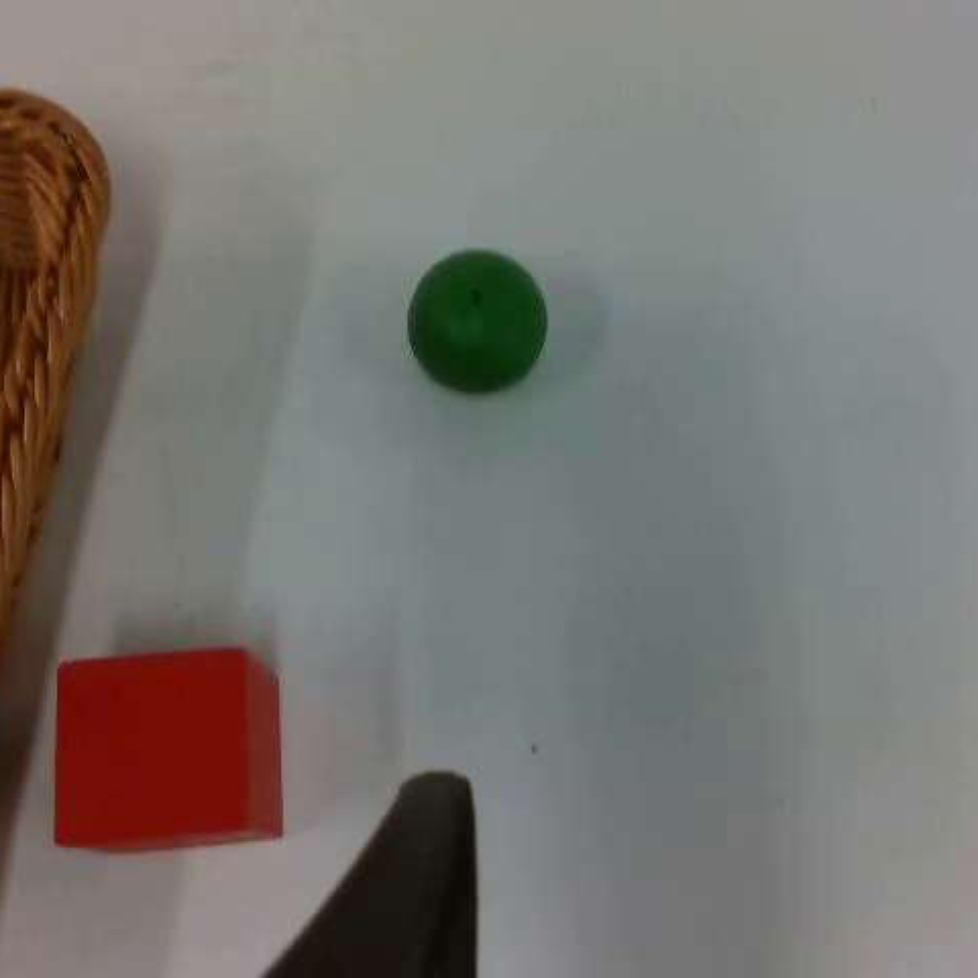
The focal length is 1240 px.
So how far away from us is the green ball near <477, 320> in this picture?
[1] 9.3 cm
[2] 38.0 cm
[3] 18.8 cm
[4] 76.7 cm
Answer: [2]
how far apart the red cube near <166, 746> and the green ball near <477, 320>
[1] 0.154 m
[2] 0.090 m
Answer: [1]
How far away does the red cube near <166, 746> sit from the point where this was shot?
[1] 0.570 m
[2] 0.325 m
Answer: [2]
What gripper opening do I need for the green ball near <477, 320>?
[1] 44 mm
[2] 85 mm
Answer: [1]
